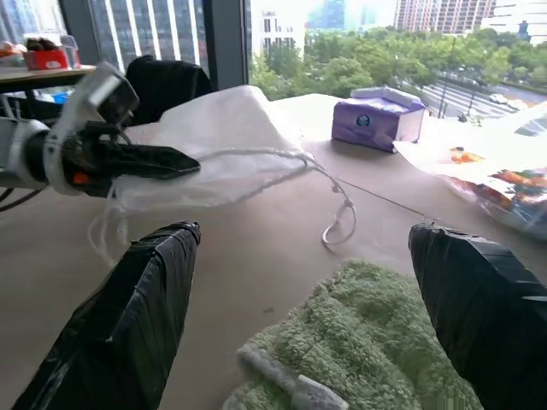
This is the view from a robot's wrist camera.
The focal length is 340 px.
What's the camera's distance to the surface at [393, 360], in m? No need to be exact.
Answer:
0.16 m.
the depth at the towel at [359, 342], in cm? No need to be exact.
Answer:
16 cm.
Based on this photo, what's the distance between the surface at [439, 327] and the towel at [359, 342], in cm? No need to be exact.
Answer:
9 cm.
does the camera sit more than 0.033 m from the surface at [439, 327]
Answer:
Yes.
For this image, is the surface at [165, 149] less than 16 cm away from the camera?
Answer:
No.
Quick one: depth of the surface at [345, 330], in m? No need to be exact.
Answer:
0.17 m.
